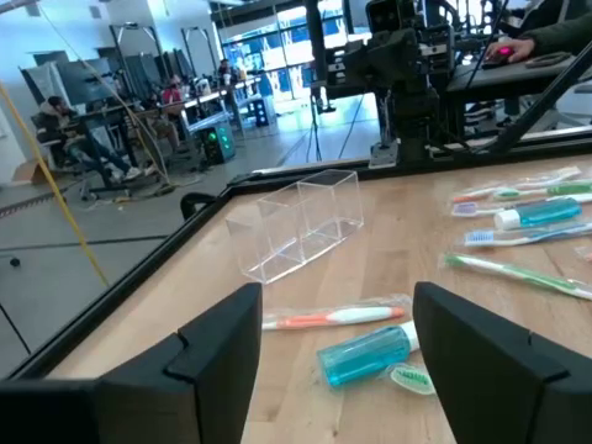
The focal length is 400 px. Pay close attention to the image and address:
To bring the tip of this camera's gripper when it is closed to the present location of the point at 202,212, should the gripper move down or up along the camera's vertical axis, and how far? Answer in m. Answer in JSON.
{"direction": "up", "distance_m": 0.037}

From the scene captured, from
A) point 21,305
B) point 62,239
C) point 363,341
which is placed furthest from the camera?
point 62,239

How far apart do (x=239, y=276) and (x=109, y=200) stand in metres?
4.57

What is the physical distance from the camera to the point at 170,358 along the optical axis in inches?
2.55

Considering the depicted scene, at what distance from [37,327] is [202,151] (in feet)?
10.09

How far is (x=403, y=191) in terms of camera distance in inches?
25.36

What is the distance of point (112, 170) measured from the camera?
4684 mm

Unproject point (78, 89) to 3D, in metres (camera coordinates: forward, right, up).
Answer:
(4.280, -2.335, 1.423)

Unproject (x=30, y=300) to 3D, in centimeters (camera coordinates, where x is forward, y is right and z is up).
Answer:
(259.6, -173.8, -51.2)

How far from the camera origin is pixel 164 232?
10.702 ft

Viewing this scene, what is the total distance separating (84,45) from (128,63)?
0.90 metres

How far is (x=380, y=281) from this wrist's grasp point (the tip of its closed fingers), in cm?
32.7

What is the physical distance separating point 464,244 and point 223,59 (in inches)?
195.46

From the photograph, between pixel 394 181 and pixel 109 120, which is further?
pixel 109 120

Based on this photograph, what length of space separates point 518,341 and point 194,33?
5481 millimetres

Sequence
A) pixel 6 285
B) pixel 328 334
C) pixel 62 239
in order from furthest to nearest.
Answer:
pixel 62 239
pixel 6 285
pixel 328 334

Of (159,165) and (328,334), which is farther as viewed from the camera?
(159,165)

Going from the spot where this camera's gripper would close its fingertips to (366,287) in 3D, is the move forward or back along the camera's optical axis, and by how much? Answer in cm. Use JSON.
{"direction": "forward", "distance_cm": 30.7}

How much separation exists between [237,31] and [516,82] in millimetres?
4404

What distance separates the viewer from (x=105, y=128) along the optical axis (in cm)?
448.7

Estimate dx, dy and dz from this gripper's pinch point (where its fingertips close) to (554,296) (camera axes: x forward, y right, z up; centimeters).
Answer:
(23.2, 21.4, -4.5)

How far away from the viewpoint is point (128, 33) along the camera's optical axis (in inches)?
187.98

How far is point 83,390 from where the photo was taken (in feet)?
0.12

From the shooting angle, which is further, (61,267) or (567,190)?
(61,267)

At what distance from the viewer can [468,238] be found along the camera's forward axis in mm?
447

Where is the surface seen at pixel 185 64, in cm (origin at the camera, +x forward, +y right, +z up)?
(485.9, -134.0, 191.1)

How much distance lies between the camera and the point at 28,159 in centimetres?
550.3
